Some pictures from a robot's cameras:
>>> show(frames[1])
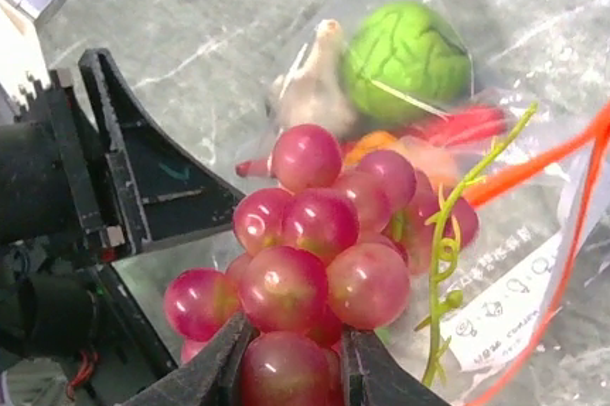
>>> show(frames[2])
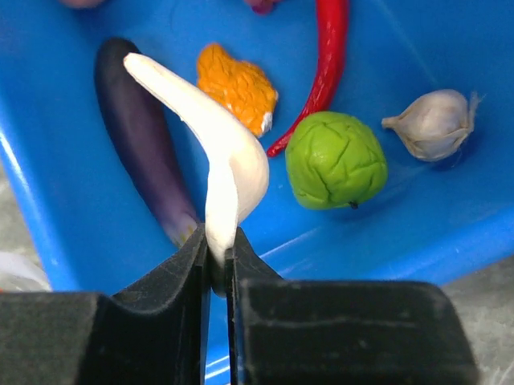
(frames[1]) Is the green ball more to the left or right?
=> right
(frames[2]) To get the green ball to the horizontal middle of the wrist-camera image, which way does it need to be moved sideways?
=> left
